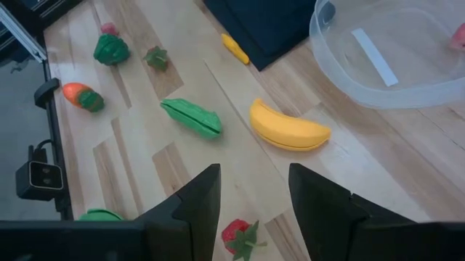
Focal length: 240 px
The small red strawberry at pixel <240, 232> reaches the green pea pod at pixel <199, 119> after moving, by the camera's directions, 5 cm left, 11 cm up and 6 cm forward.
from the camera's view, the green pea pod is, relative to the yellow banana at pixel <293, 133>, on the left.
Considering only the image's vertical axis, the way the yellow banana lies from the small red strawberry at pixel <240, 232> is up.
